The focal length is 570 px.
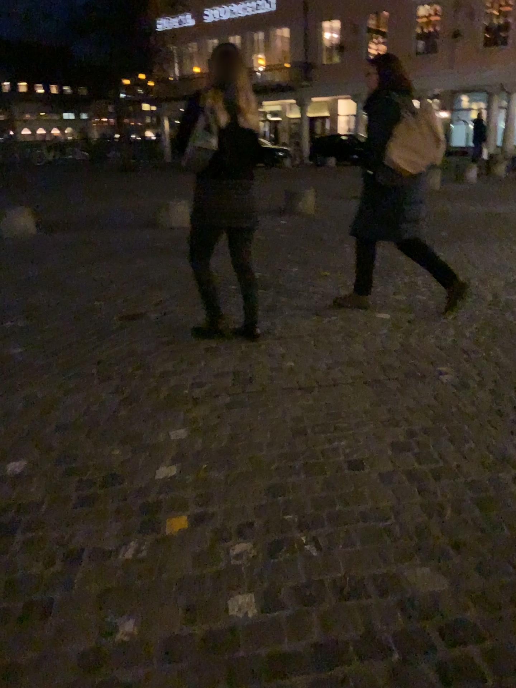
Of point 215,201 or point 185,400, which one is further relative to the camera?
point 215,201

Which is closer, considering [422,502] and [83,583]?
[83,583]

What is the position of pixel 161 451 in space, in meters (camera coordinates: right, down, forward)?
(-0.40, 0.48, 2.40)

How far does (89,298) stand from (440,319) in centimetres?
292

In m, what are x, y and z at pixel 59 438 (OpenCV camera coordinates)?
(-0.89, 0.46, 2.58)

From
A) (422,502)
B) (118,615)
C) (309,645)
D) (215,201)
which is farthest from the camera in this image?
(215,201)

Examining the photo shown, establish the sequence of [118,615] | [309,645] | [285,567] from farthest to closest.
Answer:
[285,567] > [118,615] > [309,645]

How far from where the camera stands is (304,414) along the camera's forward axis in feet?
8.63

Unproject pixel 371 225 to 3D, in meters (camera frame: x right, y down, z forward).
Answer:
(0.76, -0.73, 3.78)

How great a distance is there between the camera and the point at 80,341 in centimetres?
384

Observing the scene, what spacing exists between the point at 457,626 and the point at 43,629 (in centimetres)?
111

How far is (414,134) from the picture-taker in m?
3.41

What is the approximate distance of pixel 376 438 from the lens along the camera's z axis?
7.82 feet

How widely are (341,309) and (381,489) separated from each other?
2207 mm

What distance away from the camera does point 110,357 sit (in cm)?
350

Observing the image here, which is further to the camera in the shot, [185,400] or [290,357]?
[290,357]

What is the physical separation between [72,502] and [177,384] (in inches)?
40.6

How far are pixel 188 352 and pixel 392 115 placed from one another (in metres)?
1.91

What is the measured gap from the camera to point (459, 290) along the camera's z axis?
176 inches

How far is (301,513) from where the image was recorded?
1.94 meters

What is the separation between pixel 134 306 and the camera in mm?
4574

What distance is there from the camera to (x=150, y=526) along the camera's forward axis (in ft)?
6.35

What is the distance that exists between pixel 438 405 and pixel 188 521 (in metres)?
1.31
